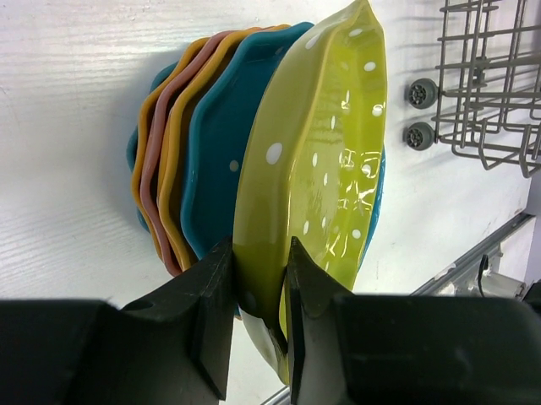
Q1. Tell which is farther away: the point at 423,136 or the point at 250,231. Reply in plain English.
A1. Ranking the point at 423,136 and the point at 250,231 by depth, the farther comes out as the point at 423,136.

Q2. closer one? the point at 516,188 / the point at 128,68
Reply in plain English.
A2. Checking the point at 516,188 against the point at 128,68, the one with less depth is the point at 128,68.

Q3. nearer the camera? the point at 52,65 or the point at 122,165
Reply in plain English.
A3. Checking the point at 52,65 against the point at 122,165, the one with less depth is the point at 52,65.

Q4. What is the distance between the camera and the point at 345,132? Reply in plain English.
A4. The picture puts the point at 345,132 at a depth of 8.9 in.

